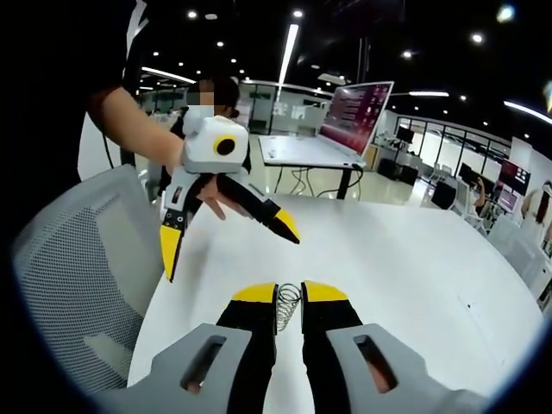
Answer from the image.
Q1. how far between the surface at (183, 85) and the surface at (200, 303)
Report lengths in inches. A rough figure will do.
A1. Approximately 246 in.

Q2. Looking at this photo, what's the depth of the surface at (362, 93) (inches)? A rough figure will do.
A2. Approximately 18 in.

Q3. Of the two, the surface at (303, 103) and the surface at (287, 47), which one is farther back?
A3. The surface at (303, 103).

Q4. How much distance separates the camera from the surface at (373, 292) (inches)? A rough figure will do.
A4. Approximately 10 in.

